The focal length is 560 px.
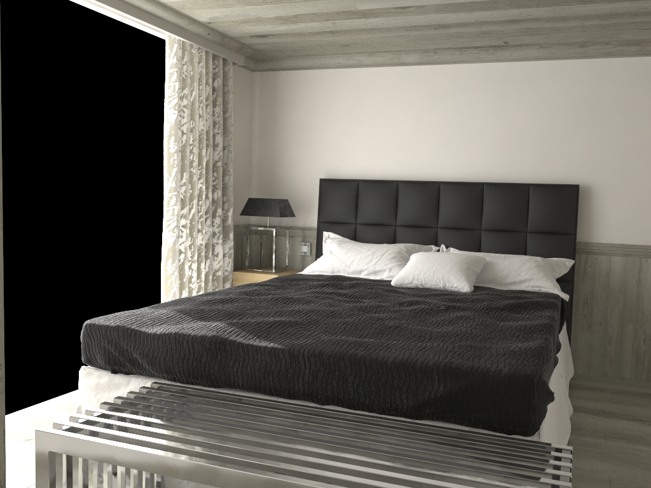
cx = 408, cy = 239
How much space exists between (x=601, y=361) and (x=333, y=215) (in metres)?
2.75

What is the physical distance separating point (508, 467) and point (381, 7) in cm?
323

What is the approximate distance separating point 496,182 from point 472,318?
2198 millimetres

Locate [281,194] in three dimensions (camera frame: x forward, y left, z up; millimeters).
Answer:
(5617, 1289, 463)

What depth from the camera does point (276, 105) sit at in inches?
220

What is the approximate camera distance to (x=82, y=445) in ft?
6.29

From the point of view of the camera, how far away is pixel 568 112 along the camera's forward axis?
15.6 ft

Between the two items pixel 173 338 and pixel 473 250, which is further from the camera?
pixel 473 250

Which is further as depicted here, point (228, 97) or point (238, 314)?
point (228, 97)

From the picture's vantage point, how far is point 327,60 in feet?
17.4

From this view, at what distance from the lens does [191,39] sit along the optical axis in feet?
14.6

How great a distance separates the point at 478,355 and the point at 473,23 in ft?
9.28

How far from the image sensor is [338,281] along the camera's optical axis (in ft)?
14.4

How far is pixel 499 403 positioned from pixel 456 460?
32 cm

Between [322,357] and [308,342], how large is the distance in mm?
135

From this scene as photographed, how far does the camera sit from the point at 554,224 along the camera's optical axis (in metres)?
4.71

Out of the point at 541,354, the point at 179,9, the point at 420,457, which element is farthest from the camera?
the point at 179,9

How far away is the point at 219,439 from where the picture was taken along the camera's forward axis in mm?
1998

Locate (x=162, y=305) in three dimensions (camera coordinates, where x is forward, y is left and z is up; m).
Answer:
(3.16, 1.40, -0.37)

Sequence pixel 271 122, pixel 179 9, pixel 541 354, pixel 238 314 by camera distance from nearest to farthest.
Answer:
pixel 541 354 < pixel 238 314 < pixel 179 9 < pixel 271 122

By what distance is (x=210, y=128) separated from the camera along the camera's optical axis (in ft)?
15.9

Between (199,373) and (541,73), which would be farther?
(541,73)

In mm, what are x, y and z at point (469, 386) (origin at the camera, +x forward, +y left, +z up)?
(2150, -234, -568)
